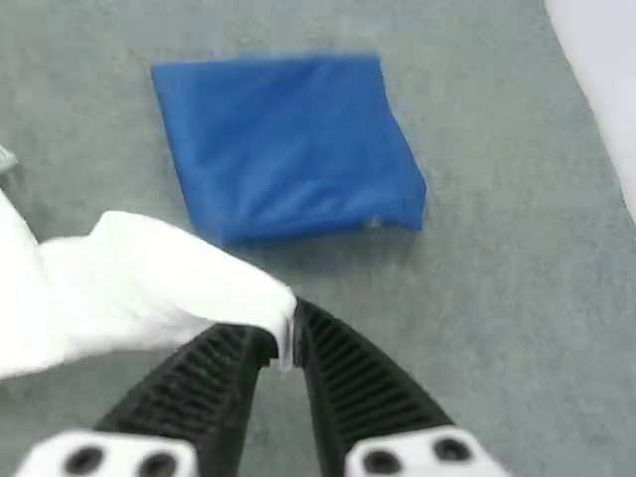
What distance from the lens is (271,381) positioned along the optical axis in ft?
0.86

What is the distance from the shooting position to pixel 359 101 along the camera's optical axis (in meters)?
0.33

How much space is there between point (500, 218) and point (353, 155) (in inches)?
5.53

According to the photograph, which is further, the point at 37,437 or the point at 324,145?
the point at 324,145

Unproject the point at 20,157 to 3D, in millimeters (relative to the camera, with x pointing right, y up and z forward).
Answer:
(-165, 43, 256)

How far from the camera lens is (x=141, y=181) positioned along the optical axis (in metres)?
0.27

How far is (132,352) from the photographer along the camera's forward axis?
24.3 centimetres

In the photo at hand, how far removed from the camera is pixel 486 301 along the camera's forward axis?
1.085ft

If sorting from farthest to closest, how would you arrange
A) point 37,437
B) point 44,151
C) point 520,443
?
point 520,443 → point 44,151 → point 37,437

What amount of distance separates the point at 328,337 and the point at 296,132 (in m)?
0.21

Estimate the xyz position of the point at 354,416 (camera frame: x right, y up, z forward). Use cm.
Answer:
(0.8, -3.5, 8.6)

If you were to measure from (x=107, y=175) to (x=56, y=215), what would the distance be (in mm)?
36

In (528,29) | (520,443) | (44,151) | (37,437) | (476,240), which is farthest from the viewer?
(528,29)

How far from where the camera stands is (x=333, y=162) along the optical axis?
29.4 cm

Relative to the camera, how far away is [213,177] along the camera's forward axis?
259 millimetres

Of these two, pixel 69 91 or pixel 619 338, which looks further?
pixel 619 338

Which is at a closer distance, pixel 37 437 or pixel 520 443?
pixel 37 437

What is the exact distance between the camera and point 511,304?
337mm

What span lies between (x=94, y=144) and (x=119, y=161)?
17 millimetres

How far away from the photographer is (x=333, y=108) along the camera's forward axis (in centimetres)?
31.6

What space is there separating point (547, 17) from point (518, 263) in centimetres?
28.7

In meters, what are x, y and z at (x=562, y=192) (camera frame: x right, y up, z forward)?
(0.216, 0.036, 0.393)

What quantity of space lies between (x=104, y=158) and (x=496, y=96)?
1.070ft
